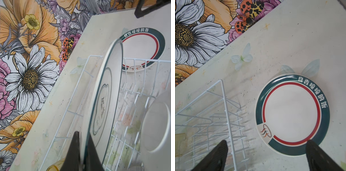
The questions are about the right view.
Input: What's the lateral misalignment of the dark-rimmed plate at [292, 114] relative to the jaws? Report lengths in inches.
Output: It comes to 2.6 in right.
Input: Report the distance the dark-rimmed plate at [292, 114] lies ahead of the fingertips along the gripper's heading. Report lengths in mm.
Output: 119 mm in the pointing direction.
